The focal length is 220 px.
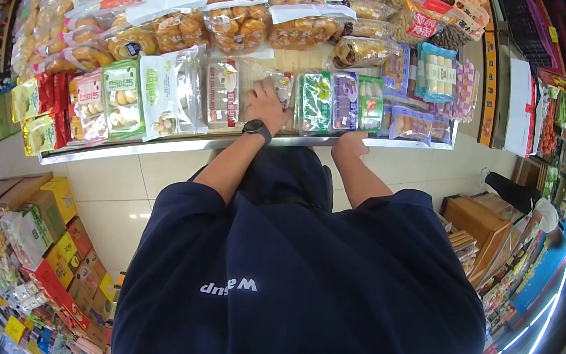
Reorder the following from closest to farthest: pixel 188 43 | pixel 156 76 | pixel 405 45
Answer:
pixel 156 76 < pixel 188 43 < pixel 405 45

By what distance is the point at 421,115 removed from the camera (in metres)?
0.55

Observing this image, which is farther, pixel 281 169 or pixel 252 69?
pixel 252 69

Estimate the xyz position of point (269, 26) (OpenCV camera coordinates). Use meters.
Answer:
(-0.028, -0.354, 0.430)

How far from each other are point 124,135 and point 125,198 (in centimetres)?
125.8

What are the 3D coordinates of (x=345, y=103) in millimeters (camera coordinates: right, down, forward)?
(169, -198, 554)

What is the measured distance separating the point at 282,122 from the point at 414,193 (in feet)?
1.12

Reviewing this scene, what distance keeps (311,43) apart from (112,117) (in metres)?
0.50

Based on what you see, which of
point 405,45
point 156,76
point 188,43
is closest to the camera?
point 156,76

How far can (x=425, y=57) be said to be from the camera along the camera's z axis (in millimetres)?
485

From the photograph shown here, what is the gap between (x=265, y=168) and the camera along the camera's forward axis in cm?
44.0

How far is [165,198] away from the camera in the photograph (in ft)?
1.00

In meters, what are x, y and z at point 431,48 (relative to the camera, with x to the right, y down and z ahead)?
(0.447, -0.377, 0.457)

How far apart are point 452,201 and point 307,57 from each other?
2.19 m

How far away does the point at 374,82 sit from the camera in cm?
54.2

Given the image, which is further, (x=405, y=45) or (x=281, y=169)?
(x=405, y=45)

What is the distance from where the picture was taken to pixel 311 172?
49.5cm

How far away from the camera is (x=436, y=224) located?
0.27 m

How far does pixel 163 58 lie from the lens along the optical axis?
1.160ft

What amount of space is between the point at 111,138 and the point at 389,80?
754 millimetres

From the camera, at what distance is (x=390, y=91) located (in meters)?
0.57

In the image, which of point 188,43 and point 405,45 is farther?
point 405,45

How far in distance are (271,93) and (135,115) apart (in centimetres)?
32.9
